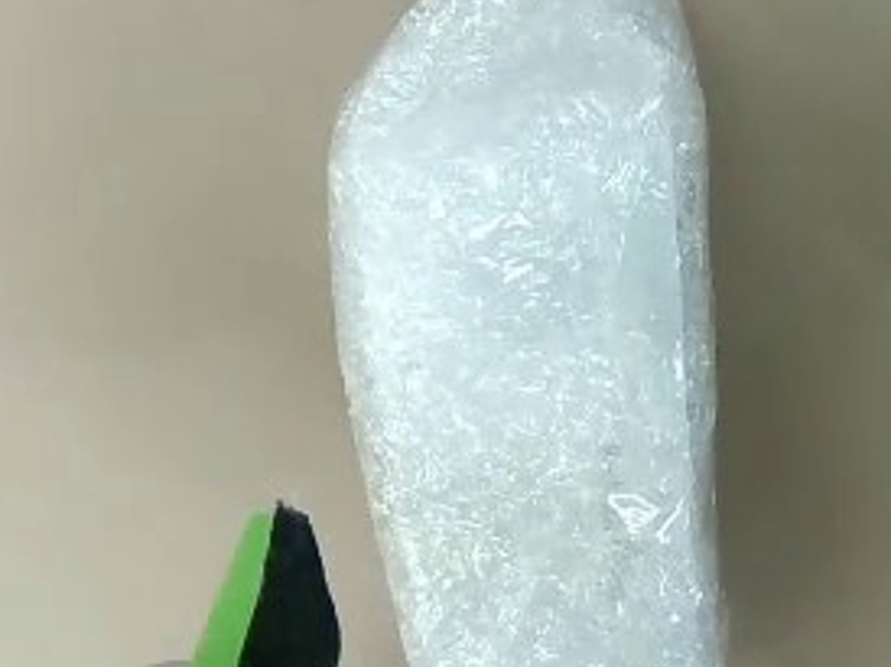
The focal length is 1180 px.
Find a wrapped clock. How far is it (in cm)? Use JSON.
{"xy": [525, 362], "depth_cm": 17.1}
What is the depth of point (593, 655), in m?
0.187
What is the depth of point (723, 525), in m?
0.267
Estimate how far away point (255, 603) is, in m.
0.118
